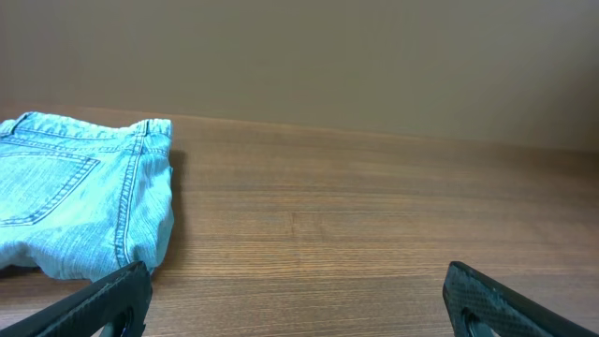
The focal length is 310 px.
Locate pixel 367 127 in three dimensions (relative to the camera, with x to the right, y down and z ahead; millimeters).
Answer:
(147, -90, 664)

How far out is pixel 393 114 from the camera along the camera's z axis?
65.6 centimetres

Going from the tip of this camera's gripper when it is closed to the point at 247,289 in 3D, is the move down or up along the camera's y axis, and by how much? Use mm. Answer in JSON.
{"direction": "down", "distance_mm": 81}

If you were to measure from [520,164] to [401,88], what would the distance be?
0.316 m

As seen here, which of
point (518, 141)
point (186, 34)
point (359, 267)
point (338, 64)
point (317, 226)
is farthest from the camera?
point (518, 141)

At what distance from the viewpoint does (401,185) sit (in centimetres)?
49.6

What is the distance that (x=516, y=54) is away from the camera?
2.022 ft

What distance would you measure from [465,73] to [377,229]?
0.435m

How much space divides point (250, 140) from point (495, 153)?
1.806 feet

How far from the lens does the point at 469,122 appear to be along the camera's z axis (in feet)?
2.280

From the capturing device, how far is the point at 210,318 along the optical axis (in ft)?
0.846

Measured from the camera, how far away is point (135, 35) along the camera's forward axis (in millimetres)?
503

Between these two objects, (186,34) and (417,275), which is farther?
(186,34)

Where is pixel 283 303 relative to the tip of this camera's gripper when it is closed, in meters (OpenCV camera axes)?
(-0.015, 0.091, 0.186)

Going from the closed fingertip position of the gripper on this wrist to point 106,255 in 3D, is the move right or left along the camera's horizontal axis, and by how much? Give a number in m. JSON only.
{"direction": "left", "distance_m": 0.155}

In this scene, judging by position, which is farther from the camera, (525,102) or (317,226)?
(525,102)

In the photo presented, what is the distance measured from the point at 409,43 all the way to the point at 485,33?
15.3 centimetres

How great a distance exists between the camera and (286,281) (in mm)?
303

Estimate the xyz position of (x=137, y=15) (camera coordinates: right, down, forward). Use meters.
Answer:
(-0.264, -0.249, 0.487)

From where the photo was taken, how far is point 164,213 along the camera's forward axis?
291 mm

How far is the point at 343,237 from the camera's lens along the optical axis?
1.218 feet

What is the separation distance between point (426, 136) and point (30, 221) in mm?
695

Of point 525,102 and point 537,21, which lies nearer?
point 537,21

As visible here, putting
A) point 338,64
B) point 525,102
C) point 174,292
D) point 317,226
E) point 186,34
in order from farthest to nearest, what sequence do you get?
1. point 525,102
2. point 338,64
3. point 186,34
4. point 317,226
5. point 174,292

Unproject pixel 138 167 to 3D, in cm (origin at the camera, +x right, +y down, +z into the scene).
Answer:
(-17.8, -0.2, 33.4)

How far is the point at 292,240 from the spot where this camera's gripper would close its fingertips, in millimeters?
262

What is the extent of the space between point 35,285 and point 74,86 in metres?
0.410
